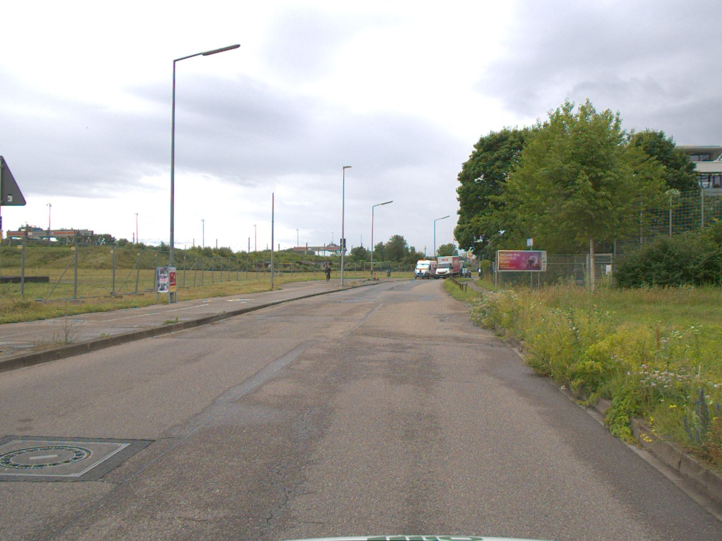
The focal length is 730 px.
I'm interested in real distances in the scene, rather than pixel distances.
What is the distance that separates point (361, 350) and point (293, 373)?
8.99 ft

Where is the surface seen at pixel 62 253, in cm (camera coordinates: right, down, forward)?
(-973, -52, 2416)

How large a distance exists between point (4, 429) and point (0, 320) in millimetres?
10843

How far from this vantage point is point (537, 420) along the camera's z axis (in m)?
7.28

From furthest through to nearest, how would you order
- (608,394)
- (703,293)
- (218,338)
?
1. (703,293)
2. (218,338)
3. (608,394)

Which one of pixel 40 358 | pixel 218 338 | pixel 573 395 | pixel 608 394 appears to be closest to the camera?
pixel 608 394

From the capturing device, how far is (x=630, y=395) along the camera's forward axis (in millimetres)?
7086

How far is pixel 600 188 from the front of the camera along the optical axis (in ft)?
93.0

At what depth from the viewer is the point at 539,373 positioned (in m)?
10.5

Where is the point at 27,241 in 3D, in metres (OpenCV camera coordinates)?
(-9.88, -0.82, 21.93)

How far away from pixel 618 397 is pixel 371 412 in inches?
97.7

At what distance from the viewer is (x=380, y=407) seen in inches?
306

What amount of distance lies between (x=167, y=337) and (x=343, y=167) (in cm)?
4123

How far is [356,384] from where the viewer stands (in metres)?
9.14

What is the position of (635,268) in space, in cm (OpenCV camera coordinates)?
(1087, -9, 2846)

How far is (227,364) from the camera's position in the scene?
428 inches

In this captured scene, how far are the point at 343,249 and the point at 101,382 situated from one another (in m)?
46.2

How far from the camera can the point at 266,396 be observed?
832 cm

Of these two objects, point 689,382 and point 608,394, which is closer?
point 689,382

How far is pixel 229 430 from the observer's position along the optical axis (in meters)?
6.57

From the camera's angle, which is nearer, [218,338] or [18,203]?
[18,203]

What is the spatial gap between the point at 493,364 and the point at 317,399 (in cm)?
402

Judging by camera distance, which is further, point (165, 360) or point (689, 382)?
point (165, 360)
